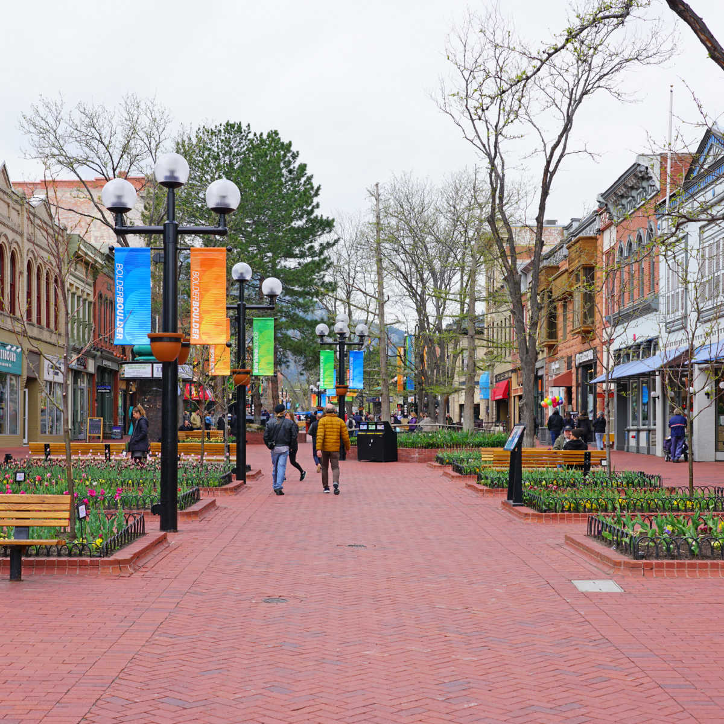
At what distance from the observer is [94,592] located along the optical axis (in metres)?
8.88

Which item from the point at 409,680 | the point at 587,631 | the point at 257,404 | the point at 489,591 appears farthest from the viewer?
the point at 257,404

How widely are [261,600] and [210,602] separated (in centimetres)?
43

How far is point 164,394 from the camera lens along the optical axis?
43.4 feet

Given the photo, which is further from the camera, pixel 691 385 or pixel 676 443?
pixel 676 443

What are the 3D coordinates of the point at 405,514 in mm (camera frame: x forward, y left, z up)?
(15844, -680, -2370)

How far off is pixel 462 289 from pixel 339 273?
20120 millimetres

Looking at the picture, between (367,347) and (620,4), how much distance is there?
48394mm

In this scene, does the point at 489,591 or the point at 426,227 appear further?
the point at 426,227

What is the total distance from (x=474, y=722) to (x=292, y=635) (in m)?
2.33

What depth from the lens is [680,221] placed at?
12.7 m

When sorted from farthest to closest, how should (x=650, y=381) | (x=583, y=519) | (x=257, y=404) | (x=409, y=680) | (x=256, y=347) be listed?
(x=257, y=404) > (x=650, y=381) > (x=256, y=347) > (x=583, y=519) > (x=409, y=680)

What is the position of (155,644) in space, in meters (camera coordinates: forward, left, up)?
(7.07, 1.43, -1.96)

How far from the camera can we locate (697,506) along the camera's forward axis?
13906mm

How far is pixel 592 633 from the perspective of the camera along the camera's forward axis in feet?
24.6

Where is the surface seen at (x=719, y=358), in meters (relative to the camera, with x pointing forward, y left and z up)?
(24.84, -8.72, 0.08)

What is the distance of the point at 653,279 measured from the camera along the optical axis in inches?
1409

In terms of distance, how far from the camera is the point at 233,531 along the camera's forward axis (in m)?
13.5

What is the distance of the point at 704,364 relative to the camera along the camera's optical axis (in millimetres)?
28000

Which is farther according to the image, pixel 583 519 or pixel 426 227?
pixel 426 227

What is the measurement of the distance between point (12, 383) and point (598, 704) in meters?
36.8

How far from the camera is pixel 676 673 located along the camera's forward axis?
6.31 meters

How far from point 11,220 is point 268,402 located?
41.4m
